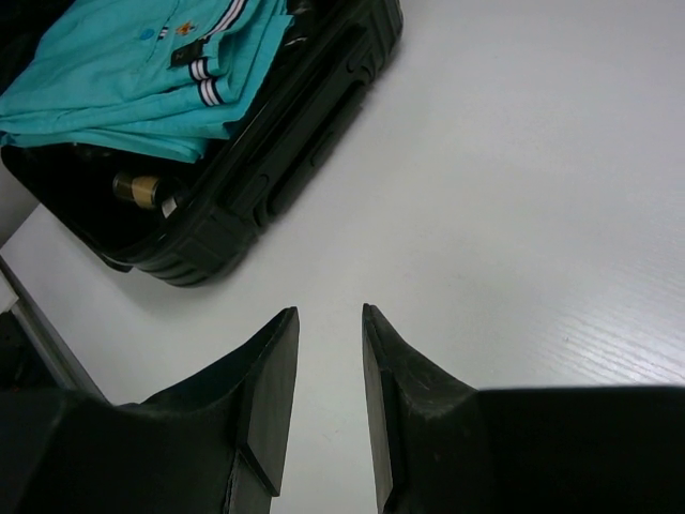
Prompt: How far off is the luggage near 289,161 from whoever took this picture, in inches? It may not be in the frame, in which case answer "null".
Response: About 15.6 in.

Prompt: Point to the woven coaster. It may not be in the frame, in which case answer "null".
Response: null

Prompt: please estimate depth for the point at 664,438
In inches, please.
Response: About 1.2 in.

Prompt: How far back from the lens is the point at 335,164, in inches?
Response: About 17.6 in.

